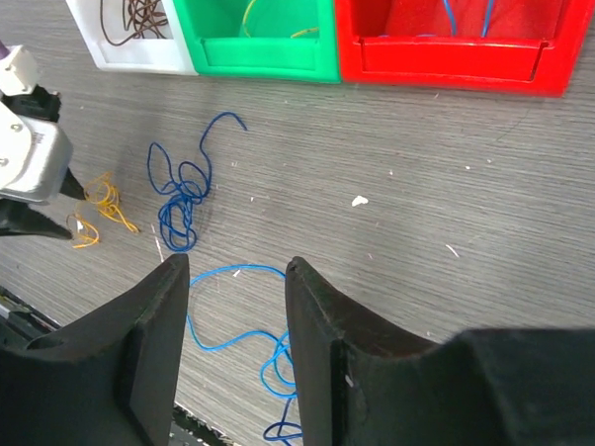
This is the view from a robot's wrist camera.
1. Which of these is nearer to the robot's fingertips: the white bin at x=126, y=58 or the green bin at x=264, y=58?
green bin
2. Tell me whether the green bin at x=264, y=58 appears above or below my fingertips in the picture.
above
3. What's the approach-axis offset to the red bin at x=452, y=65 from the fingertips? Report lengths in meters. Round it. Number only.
0.13
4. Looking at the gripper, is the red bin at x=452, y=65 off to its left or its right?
right
